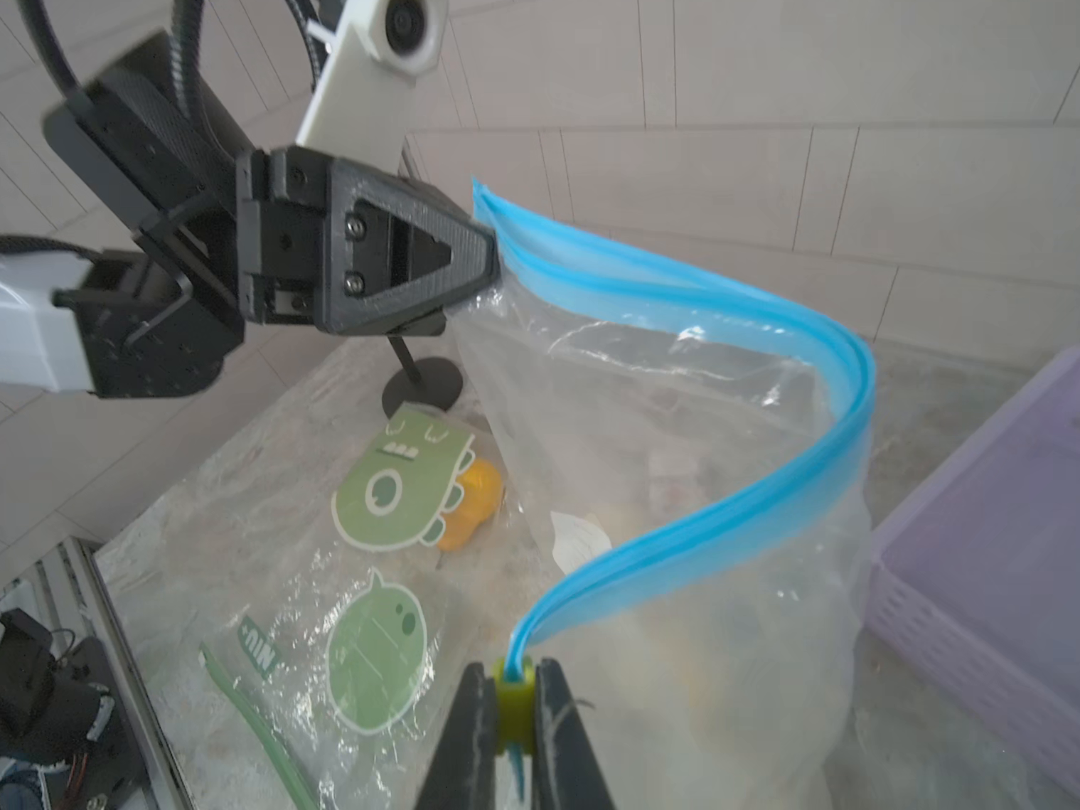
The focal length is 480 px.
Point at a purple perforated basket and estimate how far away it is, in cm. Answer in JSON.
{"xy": [1044, 556], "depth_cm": 35.2}
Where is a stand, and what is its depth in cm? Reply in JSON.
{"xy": [427, 381], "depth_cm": 66.1}
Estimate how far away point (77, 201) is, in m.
0.593
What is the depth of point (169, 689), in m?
0.480
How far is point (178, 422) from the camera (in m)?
0.745
